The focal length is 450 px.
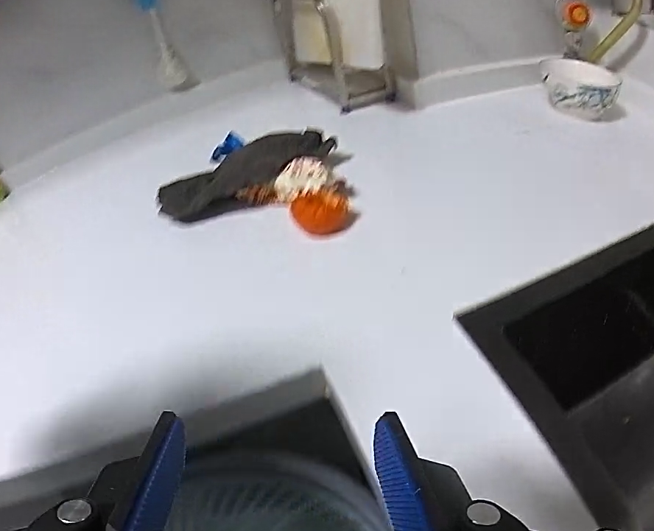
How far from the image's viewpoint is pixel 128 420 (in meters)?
0.269

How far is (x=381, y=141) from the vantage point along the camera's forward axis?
1.682 feet

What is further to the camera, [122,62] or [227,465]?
[122,62]

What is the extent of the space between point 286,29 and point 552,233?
55.3 centimetres

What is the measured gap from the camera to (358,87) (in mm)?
593

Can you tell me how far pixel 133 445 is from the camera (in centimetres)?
26.3

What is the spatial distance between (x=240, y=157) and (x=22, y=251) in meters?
0.301

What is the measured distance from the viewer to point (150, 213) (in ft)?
1.540

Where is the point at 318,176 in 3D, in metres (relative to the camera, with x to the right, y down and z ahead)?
(-0.007, -0.082, 0.414)

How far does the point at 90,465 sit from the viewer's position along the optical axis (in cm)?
26.2

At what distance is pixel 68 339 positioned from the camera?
0.337 metres

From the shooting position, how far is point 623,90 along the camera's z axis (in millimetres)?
554

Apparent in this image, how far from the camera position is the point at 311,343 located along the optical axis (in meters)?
0.301

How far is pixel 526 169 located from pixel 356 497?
354mm

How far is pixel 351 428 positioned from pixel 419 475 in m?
0.168

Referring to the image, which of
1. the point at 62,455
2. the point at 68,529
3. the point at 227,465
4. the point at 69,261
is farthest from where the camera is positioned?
the point at 69,261

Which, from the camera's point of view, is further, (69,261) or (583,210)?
(69,261)

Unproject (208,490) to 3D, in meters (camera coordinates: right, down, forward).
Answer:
(-0.092, 0.179, 0.321)

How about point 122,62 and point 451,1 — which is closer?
point 451,1

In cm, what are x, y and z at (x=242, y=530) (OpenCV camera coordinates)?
(-7.6, 25.1, 37.3)

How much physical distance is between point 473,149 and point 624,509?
39.1 centimetres

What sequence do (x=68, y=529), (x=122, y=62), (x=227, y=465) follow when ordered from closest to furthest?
1. (x=68, y=529)
2. (x=227, y=465)
3. (x=122, y=62)

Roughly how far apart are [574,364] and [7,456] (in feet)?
1.524
